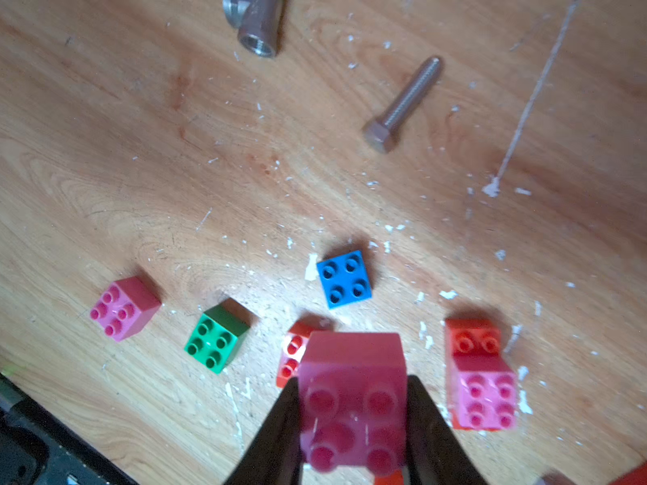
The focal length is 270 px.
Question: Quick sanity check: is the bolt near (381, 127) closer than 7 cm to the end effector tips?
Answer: no

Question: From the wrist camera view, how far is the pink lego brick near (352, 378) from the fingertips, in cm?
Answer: 3 cm

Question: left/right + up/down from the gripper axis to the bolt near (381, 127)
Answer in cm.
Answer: right 2 cm and up 7 cm

